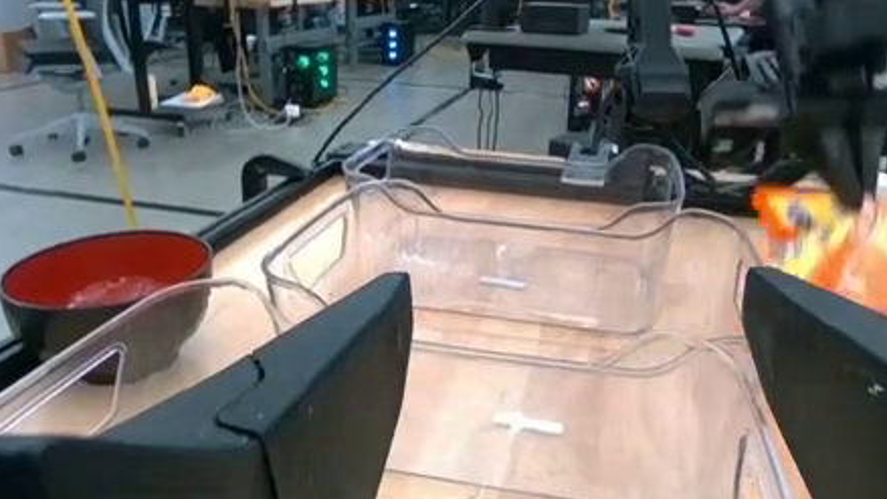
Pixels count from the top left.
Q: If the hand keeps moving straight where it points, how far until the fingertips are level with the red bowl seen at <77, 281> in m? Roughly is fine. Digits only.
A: 0.27
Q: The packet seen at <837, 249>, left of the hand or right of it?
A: right
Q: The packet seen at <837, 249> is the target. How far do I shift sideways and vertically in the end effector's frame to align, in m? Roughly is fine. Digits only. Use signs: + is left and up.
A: (-0.20, -0.13)
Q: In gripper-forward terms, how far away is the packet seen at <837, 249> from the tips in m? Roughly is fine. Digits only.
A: 0.28
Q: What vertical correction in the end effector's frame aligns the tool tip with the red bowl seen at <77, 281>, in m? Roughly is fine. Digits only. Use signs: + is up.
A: -0.15
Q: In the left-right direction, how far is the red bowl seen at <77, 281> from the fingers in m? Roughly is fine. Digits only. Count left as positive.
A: 0.29
